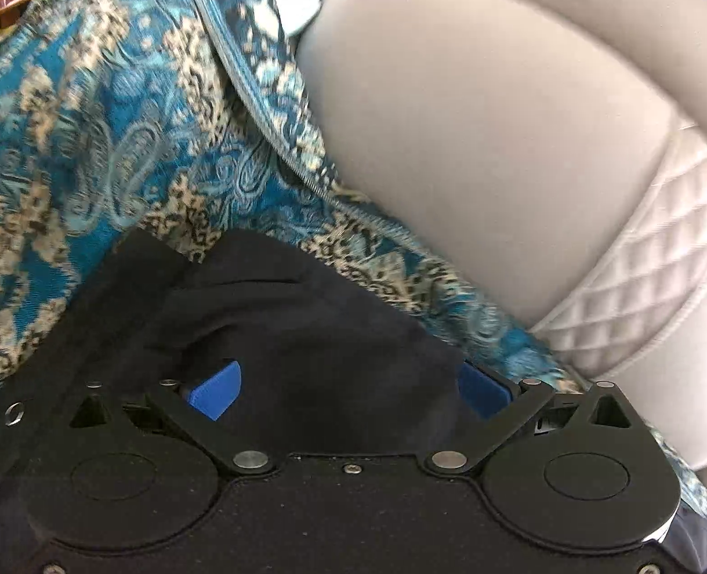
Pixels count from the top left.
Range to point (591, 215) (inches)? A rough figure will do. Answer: 7 inches.
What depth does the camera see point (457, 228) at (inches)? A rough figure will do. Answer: 10 inches.
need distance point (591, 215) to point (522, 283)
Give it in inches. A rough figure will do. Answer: 3 inches.
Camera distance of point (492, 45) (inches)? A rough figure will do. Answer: 7 inches.
